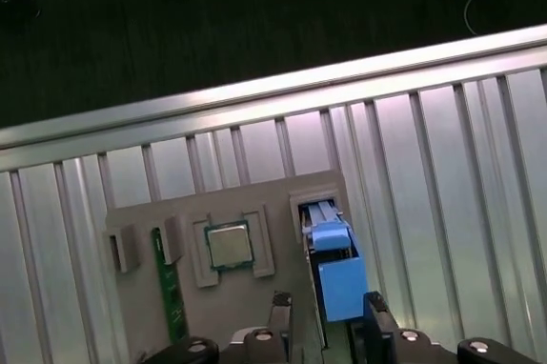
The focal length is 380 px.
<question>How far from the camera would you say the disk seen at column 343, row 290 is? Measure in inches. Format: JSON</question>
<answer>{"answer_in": 6.6}</answer>
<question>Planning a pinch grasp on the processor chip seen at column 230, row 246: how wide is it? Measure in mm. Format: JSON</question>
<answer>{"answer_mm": 35}</answer>
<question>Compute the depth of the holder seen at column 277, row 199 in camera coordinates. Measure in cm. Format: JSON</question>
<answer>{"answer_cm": 31.9}</answer>
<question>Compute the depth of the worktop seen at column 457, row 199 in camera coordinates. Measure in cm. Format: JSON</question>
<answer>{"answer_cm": 32.8}</answer>
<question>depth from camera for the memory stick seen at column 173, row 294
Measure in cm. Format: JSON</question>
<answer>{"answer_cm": 30.5}</answer>
